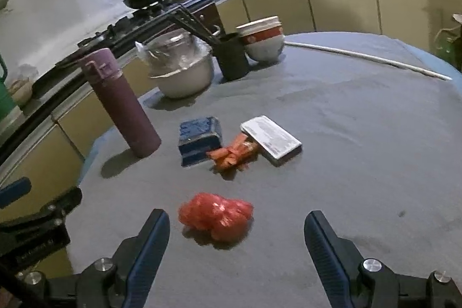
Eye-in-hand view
(1) To pick up the knotted red plastic bag seen at (x=225, y=217), how wide is it across?
Solution: 5cm
(2) Tell me how far it is between the maroon flask seen at (x=102, y=71) and the knotted red plastic bag seen at (x=225, y=217).
Solution: 31cm
